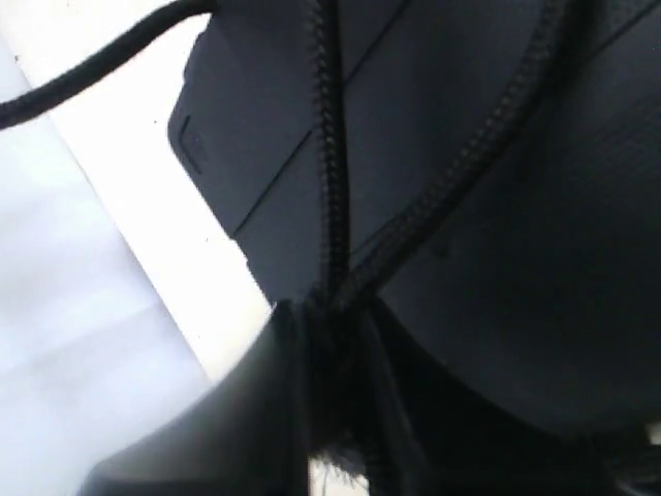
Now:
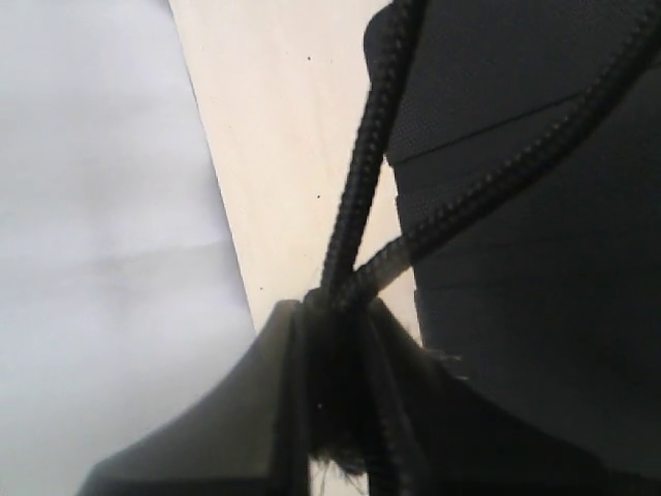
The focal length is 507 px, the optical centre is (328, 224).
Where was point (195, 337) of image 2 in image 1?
[149, 400]
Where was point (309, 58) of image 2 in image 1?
[155, 121]
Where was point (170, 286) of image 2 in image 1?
[111, 361]
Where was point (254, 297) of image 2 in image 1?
[196, 344]
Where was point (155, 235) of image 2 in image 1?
[82, 318]
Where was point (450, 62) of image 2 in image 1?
[200, 104]
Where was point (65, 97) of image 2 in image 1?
out of view
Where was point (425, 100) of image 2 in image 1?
[198, 140]
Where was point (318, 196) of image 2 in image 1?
[208, 236]
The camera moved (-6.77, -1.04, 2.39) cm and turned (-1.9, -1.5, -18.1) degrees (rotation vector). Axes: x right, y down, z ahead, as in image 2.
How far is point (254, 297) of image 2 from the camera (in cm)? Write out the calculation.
Same point in image 1: (196, 344)
Lens distortion: small
Corrected for the turn = (196, 344) rotated by (1.9, 1.5, 18.1) degrees = (183, 282)
Shift in x = 183 − 254 = -71 px
Pixels from centre = 183 − 328 = -145 px
Depth = (focal length × move right − pixels from centre × move ahead) / shift = (507 × (-6.77) − (-145) × 2.39) / (-71) = (-3432.39 − (-346.55)) / (-71) = -3085.84 / (-71) = 43.5 cm
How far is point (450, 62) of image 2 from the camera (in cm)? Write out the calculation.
Same point in image 1: (200, 104)
Lens distortion: small
Corrected for the turn = (200, 104) rotated by (1.9, 1.5, 18.1) degrees = (259, 55)
Shift in x = 259 − 450 = -191 px
Pixels from centre = 259 − 328 = -69 px
Depth = (focal length × move right − pixels from centre × move ahead) / shift = (507 × (-6.77) − (-69) × 2.39) / (-191) = (-3432.39 − (-164.91)) / (-191) = -3267.48 / (-191) = 17.1 cm
